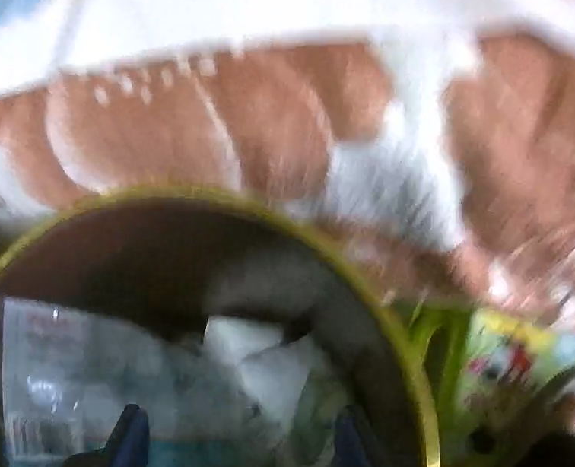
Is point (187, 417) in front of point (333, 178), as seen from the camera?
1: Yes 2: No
2
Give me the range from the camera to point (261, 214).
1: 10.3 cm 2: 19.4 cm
2
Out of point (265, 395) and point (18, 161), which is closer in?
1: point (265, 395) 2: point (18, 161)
2
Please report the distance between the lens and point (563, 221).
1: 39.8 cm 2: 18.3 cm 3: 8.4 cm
2
